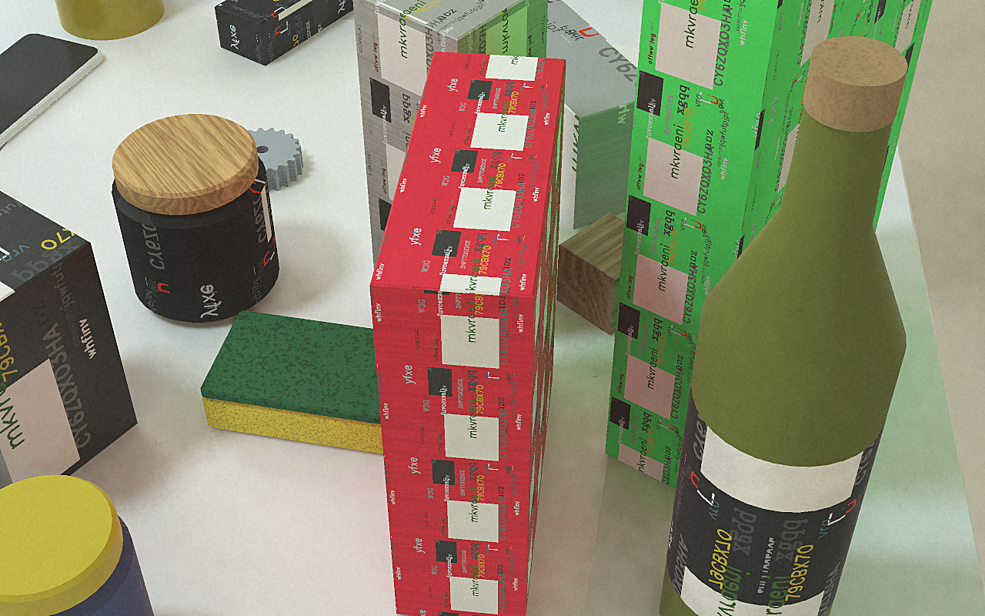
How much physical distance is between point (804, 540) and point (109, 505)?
0.28 metres

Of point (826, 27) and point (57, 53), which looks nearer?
point (826, 27)

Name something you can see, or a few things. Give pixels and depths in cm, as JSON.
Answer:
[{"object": "sponge", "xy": [296, 382], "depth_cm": 69.8}, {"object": "jar", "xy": [195, 217], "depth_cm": 72.2}]

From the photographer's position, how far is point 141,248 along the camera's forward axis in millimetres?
739

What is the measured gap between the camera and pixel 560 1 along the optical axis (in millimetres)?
884

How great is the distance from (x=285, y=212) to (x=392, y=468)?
335mm

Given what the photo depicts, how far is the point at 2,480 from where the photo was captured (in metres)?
0.66

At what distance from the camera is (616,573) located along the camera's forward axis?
0.64 meters

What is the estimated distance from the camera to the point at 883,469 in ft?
2.27

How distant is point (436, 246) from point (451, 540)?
0.15 m

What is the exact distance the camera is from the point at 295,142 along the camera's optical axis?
881 mm

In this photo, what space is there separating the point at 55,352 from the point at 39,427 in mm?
41

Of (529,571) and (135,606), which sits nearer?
(135,606)

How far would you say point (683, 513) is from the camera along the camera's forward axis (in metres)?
0.56

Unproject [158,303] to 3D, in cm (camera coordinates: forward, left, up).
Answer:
(76.4, 19.1, 0.2)

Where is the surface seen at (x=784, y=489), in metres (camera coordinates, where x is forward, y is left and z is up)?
(0.506, -0.111, -0.069)

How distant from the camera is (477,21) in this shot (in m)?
0.63
